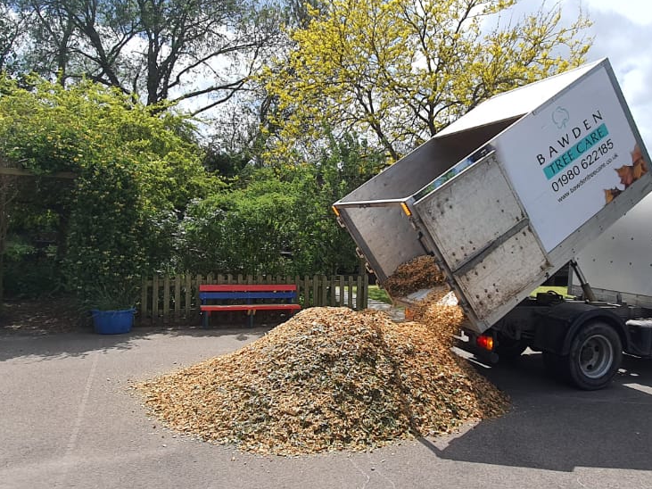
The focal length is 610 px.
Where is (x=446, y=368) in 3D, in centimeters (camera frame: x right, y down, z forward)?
(129, 132, 633)

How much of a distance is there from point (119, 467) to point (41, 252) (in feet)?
39.8

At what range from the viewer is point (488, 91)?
51.3 feet

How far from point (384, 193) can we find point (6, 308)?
344 inches

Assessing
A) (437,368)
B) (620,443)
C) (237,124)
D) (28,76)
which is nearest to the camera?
(620,443)

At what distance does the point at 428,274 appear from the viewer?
7.46 metres

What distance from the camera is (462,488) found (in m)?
4.34

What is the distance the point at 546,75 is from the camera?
52.1 feet

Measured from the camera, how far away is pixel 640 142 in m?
6.53

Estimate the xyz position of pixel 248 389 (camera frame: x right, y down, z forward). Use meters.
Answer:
(-0.71, 1.37, 5.87)

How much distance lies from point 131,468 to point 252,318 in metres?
6.94

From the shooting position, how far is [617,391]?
706 centimetres

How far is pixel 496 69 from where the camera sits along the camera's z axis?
50.4ft

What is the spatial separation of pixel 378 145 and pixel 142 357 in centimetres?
939

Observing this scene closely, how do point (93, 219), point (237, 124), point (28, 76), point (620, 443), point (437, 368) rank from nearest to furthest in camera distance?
point (620, 443) < point (437, 368) < point (93, 219) < point (28, 76) < point (237, 124)

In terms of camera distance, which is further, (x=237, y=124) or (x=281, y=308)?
(x=237, y=124)

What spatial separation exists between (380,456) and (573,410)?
2514mm

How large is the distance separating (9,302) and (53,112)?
4.34 m

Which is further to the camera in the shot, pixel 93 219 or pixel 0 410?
pixel 93 219

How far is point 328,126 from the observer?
16.5 m

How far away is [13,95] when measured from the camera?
12896 millimetres

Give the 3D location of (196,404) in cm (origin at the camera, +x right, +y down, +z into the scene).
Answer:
(-123, 156, 610)

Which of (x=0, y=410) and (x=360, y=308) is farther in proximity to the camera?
(x=360, y=308)
